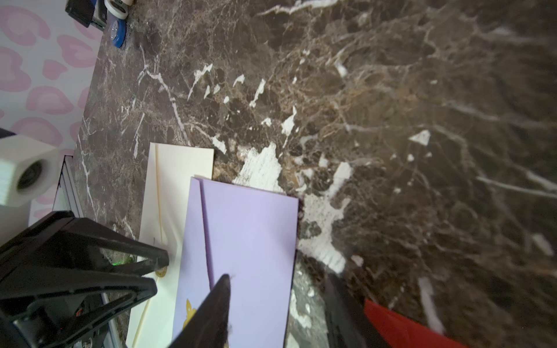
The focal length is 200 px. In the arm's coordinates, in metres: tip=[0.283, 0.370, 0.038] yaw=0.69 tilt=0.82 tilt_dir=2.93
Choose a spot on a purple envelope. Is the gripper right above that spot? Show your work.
Purple envelope: at (240, 221)
Going straight down, the gripper lands at: (300, 271)
Offset right in the image ~ -0.048 m
Offset up in the image ~ 0.024 m
Image right, in the arm's axes = (cos(yaw), sin(yaw)) = (cos(0.69), sin(0.69)) = (0.771, 0.637)
Image up, in the arm's axes = (-sin(yaw), cos(yaw)) = (-0.637, 0.771)
Move = offset right * image right + offset up * image up = -0.048 * (0.771, 0.637) + 0.024 * (-0.637, 0.771) = (-0.052, -0.012) m
New position = tip + move = (0.283, 0.370) + (-0.052, -0.012) = (0.231, 0.358) m
Distance to move = sqrt((-0.052)**2 + (-0.012)**2) = 0.053 m
Lined up (within 0.02 m)? 0.053 >= 0.02, so no
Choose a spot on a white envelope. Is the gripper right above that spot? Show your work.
White envelope: at (177, 163)
Going straight down, the gripper lands at: (300, 271)
Offset right in the image ~ -0.132 m
Offset up in the image ~ 0.073 m
Image right, in the arm's axes = (cos(yaw), sin(yaw)) = (cos(0.69), sin(0.69)) = (0.771, 0.637)
Image up, in the arm's axes = (-sin(yaw), cos(yaw)) = (-0.637, 0.771)
Move = offset right * image right + offset up * image up = -0.132 * (0.771, 0.637) + 0.073 * (-0.637, 0.771) = (-0.148, -0.028) m
New position = tip + move = (0.283, 0.370) + (-0.148, -0.028) = (0.135, 0.342) m
Distance to move = sqrt((-0.148)**2 + (-0.028)**2) = 0.151 m
Lined up (within 0.02 m)? 0.151 >= 0.02, so no
